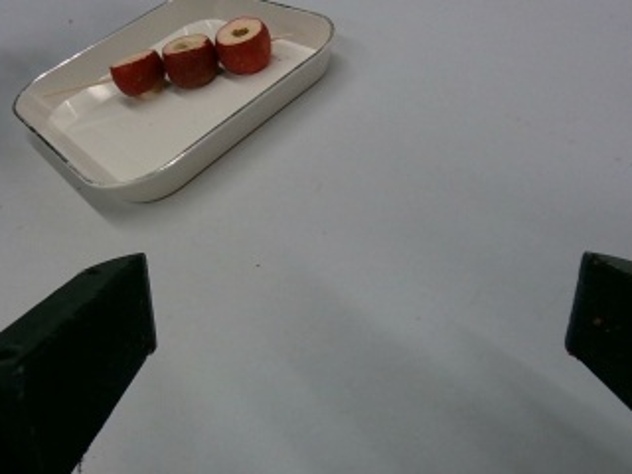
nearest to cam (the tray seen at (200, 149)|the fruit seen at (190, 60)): tray
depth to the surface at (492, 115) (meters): 0.184
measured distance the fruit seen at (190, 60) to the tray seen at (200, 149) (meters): 0.077
